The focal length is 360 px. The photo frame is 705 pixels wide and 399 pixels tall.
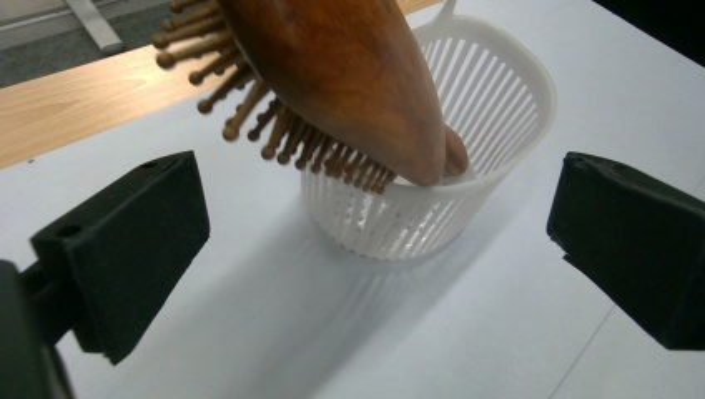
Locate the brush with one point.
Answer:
(350,75)

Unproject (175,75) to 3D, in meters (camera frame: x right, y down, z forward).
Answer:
(-0.150, -0.105, 0.305)

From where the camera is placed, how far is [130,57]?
1.020 ft

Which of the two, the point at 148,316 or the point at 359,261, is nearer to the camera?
the point at 148,316

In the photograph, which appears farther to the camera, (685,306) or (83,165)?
(83,165)

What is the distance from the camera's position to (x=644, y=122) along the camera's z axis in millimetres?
339

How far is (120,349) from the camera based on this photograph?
0.207 feet

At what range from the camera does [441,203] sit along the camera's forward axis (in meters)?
0.155

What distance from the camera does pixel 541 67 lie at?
196 millimetres

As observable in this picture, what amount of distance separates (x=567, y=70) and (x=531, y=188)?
0.576ft

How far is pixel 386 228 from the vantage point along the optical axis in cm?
18.2

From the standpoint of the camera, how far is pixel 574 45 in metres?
0.395

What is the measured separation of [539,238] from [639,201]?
200 mm

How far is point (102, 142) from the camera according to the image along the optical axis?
0.241m

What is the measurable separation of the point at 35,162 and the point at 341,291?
0.684 feet

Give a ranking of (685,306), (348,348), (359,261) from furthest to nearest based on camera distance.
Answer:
(359,261) → (348,348) → (685,306)

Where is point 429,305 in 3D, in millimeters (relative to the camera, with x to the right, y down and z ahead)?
(46, 63, 214)
